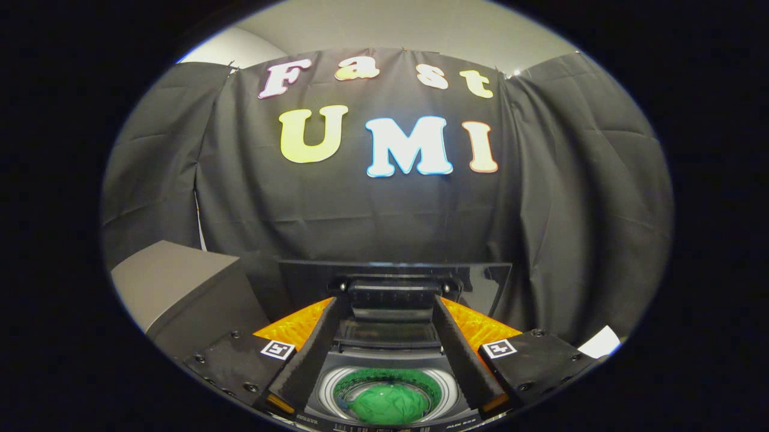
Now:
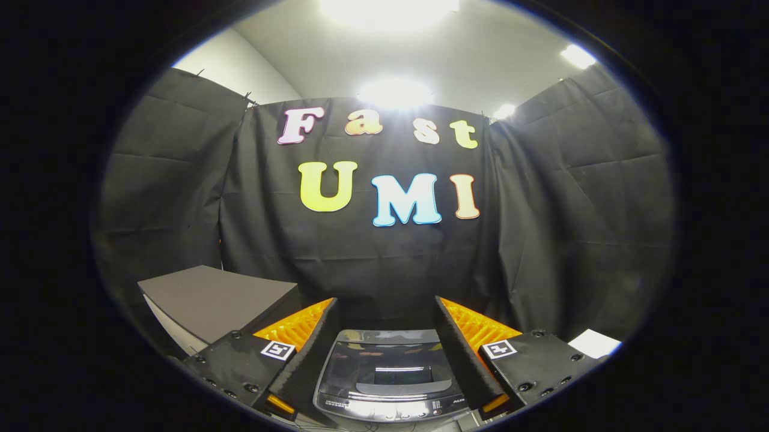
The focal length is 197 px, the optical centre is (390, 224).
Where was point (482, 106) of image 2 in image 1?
[495, 62]
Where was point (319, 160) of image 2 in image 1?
[304, 107]
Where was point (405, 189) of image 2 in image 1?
[407, 133]
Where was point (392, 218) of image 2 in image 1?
[390, 166]
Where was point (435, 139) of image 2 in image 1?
[443, 84]
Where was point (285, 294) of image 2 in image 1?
[215, 273]
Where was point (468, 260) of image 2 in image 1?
[482, 223]
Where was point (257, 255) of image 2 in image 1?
[236, 221]
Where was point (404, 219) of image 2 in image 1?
[405, 169]
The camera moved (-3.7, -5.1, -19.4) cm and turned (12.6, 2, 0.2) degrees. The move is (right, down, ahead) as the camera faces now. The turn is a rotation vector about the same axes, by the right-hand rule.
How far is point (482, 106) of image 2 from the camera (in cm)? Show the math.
In image 1: (495, 62)
Lens distortion: too large to triangulate
Depth by eye ≈ 229.8 cm
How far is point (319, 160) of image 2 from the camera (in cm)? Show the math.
In image 1: (304, 107)
Lens distortion: too large to triangulate
Depth by eye ≈ 102.3 cm
